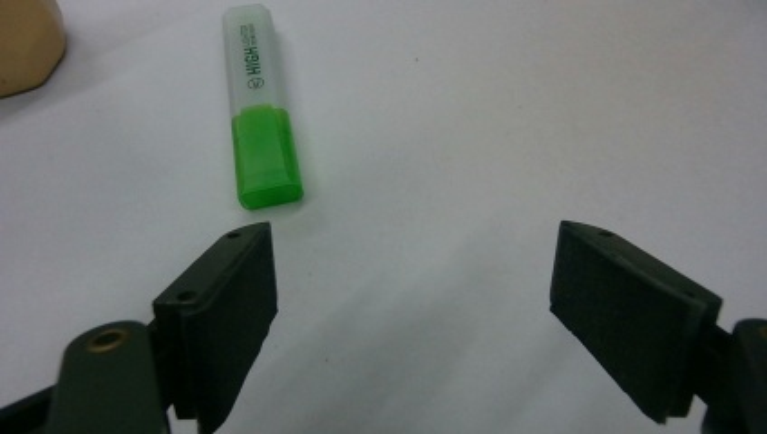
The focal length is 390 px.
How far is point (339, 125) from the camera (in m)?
0.179
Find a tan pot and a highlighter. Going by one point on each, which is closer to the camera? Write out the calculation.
Tan pot: at (33, 40), depth ≈ 17.6 cm
Highlighter: at (266, 174), depth ≈ 15.0 cm
Compare the depths: 15.0 < 17.6
Closer: highlighter
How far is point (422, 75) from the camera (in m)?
0.199
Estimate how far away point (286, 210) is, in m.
0.155
